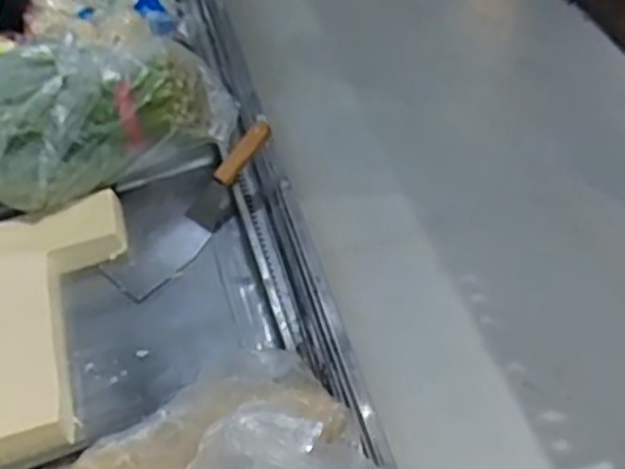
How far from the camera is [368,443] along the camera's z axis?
88.6 centimetres

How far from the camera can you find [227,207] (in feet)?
4.254

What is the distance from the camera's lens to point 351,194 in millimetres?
2124

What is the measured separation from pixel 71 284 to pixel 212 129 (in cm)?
38.1

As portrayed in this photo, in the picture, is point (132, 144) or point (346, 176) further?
point (346, 176)

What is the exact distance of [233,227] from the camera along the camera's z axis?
1266 mm

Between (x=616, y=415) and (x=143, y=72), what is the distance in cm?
124.6

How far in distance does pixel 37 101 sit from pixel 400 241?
3.568 feet

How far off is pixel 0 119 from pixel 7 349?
14.85 inches

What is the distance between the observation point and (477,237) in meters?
2.107

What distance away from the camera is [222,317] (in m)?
1.128

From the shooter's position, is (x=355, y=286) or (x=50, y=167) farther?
(x=355, y=286)

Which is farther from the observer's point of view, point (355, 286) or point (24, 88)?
point (355, 286)

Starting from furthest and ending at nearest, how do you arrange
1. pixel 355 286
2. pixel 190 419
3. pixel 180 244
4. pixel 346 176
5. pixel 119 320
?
pixel 346 176 → pixel 355 286 → pixel 180 244 → pixel 119 320 → pixel 190 419

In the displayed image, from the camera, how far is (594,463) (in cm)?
157.3

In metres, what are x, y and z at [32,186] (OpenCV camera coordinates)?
(-0.439, -0.074, 1.218)

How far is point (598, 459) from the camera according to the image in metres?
1.578

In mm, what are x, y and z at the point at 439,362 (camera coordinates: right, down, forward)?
(313, 315, 1817)

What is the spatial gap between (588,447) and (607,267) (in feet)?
1.835

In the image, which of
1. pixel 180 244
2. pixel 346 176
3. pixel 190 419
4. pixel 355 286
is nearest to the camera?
pixel 190 419

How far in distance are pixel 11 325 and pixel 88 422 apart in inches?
8.17

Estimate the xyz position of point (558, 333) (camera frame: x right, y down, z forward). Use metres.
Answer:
(0.623, 0.249, 1.847)

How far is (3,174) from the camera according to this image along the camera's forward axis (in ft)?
3.980
